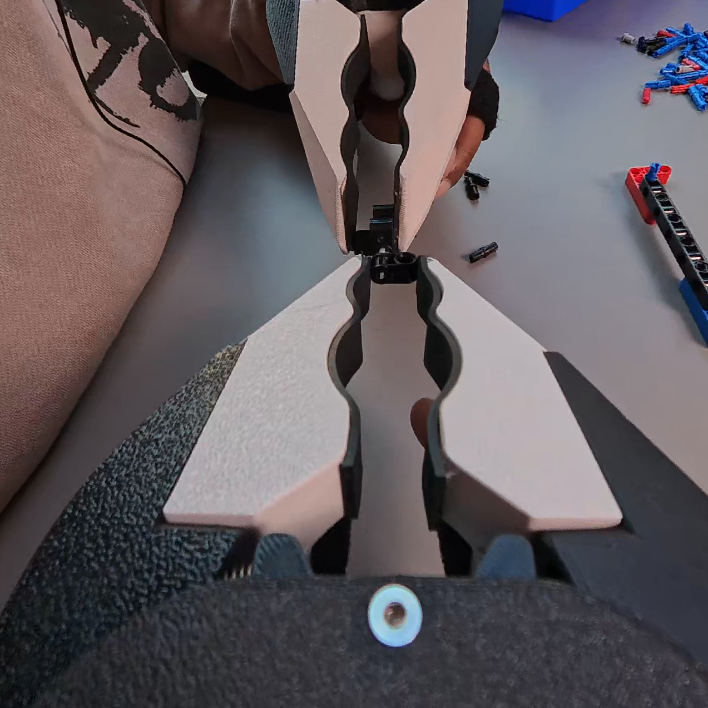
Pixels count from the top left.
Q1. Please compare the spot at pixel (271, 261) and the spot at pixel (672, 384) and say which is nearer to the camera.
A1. the spot at pixel (672, 384)

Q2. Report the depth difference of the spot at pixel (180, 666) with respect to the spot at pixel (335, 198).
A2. -10.4 centimeters

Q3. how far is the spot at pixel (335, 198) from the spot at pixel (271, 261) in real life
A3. 10.4 centimeters

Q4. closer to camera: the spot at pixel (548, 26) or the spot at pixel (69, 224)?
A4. the spot at pixel (69, 224)

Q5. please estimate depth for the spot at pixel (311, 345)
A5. 9.7 centimeters

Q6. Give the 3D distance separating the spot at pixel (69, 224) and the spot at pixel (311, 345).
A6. 18.6 centimeters

